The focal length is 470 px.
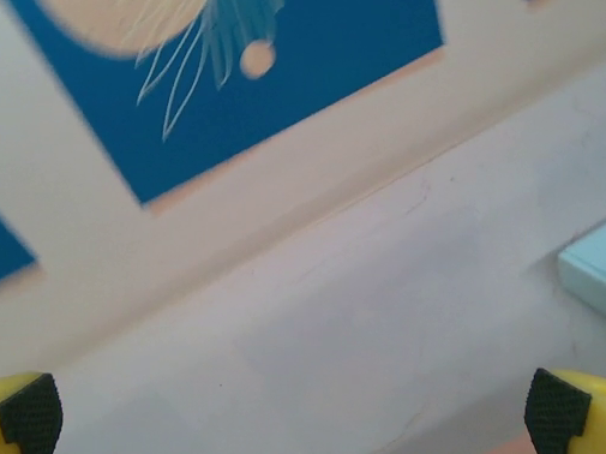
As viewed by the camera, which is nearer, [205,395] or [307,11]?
[205,395]

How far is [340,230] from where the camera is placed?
58.6cm

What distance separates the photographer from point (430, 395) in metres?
0.380

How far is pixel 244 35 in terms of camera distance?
0.491 metres

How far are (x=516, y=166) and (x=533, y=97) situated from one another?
0.162 m

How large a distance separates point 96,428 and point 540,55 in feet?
2.352

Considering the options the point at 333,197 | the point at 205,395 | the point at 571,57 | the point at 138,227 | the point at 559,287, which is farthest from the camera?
the point at 571,57

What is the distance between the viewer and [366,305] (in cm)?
47.6

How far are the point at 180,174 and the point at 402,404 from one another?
33.2cm

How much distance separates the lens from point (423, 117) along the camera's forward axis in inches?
24.53

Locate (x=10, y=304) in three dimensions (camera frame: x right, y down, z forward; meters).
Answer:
(-0.332, 0.088, 0.520)

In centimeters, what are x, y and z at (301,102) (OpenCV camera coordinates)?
(-0.2, -14.5, 55.0)

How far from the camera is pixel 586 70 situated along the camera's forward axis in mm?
671

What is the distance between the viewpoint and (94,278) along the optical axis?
1.783ft

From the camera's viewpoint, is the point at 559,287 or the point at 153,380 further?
the point at 153,380

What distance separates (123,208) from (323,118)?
25.6cm

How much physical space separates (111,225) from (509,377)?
1.391ft

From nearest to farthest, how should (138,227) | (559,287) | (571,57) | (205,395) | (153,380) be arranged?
(559,287) < (205,395) < (153,380) < (138,227) < (571,57)

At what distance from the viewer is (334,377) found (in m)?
0.424

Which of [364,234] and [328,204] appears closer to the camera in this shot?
[364,234]

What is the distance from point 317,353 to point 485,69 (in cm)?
43.8

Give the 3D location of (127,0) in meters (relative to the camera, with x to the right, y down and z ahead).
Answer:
(-0.166, -0.215, 0.436)

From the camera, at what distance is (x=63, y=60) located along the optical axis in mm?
437
